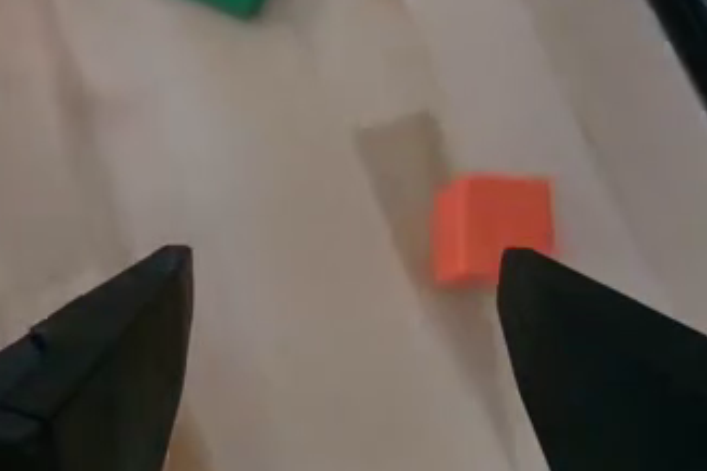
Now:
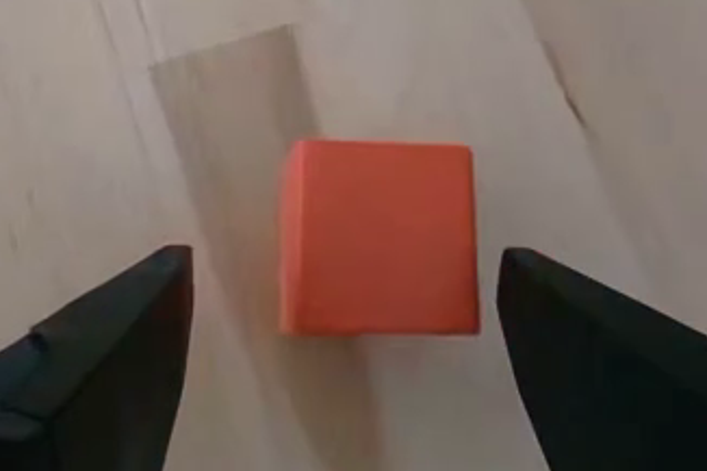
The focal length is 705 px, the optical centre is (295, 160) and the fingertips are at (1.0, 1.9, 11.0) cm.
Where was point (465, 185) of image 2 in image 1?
[546, 201]
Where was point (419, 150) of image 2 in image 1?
[526, 178]
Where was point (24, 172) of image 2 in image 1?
[282, 189]
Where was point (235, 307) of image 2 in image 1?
[409, 269]
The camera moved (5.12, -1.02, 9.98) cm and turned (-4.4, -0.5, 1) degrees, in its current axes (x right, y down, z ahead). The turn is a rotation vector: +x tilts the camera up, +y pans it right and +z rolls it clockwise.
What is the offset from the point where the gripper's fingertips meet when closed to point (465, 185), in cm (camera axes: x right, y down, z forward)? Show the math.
Match in image 1: (546, 201)
Lens distortion: small
With the camera's turn undone = (546, 201) rotated by (4.4, 0.5, -1) degrees = (553, 142)
Parallax in x = 553 - 465 = 88 px
Pixels from centre = 553 - 295 = 258 px
Depth = (focal length * move right - pixels from centre * move ahead) / parallax = (705 * 5.12 - 258 * 9.98) / 88 = (3609.6 - 2574.84) / 88 = 1034.76 / 88 = 11.8 cm
Right of the camera = (x - centre x) * depth / focal length = (465 - 295) * 11.8 / 705 = 2.8 cm
Down from the camera = (y - centre y) * depth / focal length = (185 - 160) * 11.8 / 705 = 0.4 cm
Offset = (right, down, depth) - fingertips = (2.8, 0.4, 11.8) - (1.0, 1.9, 11.0) = (1.8, -1.5, 0.8) cm
Would closing now pinch that exact spot? maybe
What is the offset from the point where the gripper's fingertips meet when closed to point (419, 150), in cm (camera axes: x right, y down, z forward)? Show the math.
Match in image 1: (526, 178)
Lens distortion: small
With the camera's turn undone = (526, 178) rotated by (4.4, 0.5, -1) degrees = (533, 120)
Parallax in x = 533 - 419 = 114 px
Pixels from centre = 533 - 295 = 238 px
Depth = (focal length * move right - pixels from centre * move ahead) / parallax = (705 * 5.12 - 238 * 9.98) / 114 = (3609.6 - 2375.24) / 114 = 1234.36 / 114 = 10.8 cm
Right of the camera = (x - centre x) * depth / focal length = (419 - 295) * 10.8 / 705 = 1.9 cm
Down from the camera = (y - centre y) * depth / focal length = (150 - 160) * 10.8 / 705 = -0.2 cm
Offset = (right, down, depth) - fingertips = (1.9, -0.2, 10.8) - (1.0, 1.9, 11.0) = (0.9, -2.1, -0.2) cm
Would closing now pinch that exact spot? no
